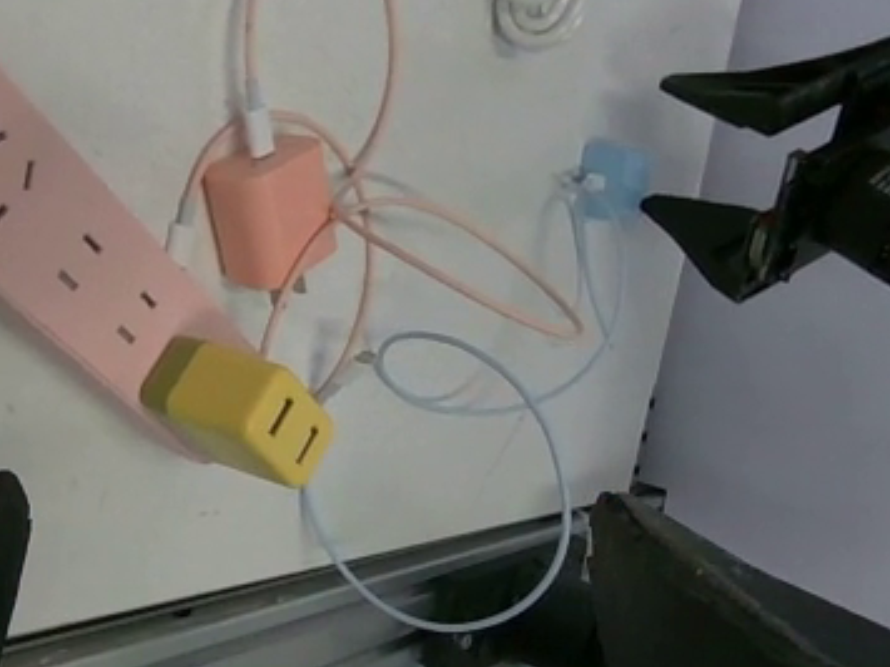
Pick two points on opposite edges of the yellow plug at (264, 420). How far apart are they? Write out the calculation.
Real size ≈ 5.8 cm
Opposite edges: (153, 369), (324, 448)
Apparent size = √((324 - 153)² + (448 - 369)²) = 188 px
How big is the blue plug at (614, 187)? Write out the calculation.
Real size ≈ 4.3 cm
Opposite edges: (614, 144), (614, 219)
Apparent size = 219 - 144 = 75 px
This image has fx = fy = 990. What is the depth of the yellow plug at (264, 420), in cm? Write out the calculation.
Depth = focal length × real size / apparent size = 990 × 5.8 / 188 = 30.5 cm
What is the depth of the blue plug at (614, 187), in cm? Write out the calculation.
Depth = focal length × real size / apparent size = 990 × 4.3 / 75 = 56.8 cm
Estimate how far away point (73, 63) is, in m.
0.288
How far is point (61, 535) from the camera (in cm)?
32.7
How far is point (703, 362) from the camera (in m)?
0.839
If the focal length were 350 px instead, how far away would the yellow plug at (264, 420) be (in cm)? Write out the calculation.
Depth = focal length × real size / apparent size = 350 × 5.8 / 188 = 10.8 cm
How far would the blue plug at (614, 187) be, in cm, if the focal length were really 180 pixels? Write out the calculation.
Depth = focal length × real size / apparent size = 180 × 4.3 / 75 = 10.3 cm
